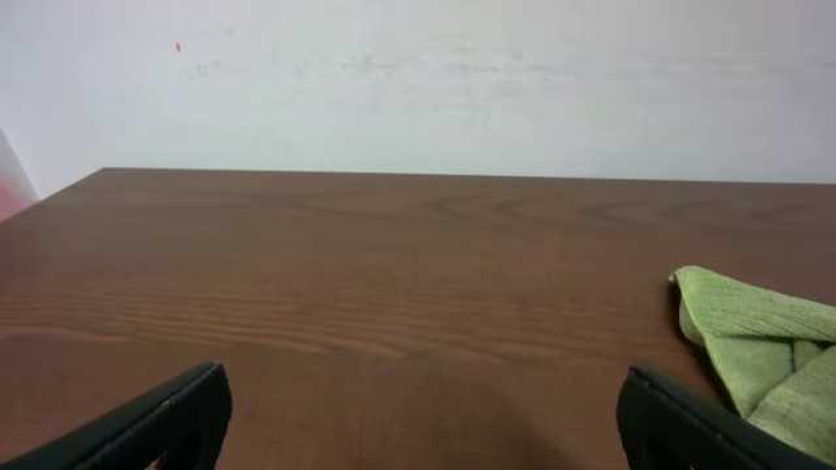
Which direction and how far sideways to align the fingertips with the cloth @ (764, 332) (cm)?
right: 27.6 cm
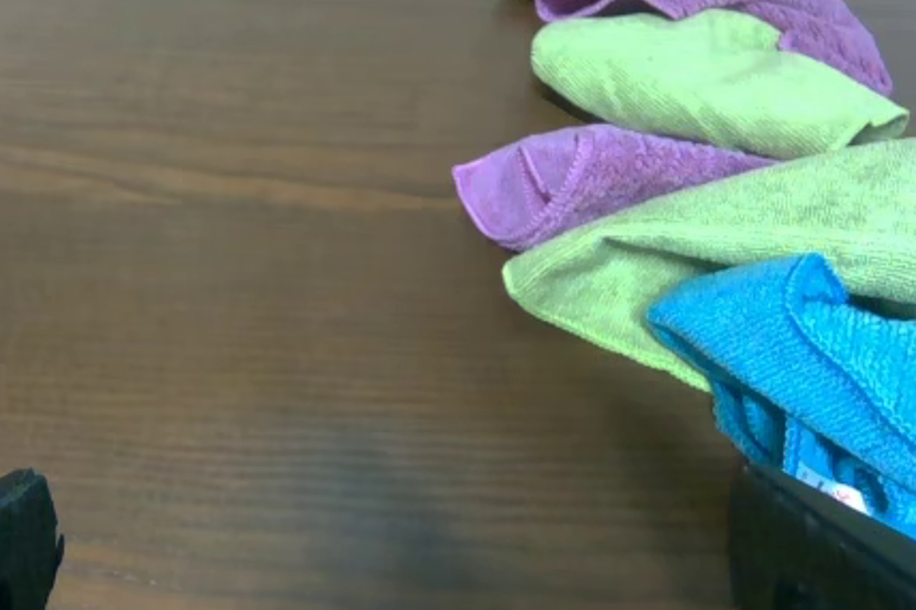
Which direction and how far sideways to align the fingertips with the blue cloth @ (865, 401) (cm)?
right: 13.6 cm
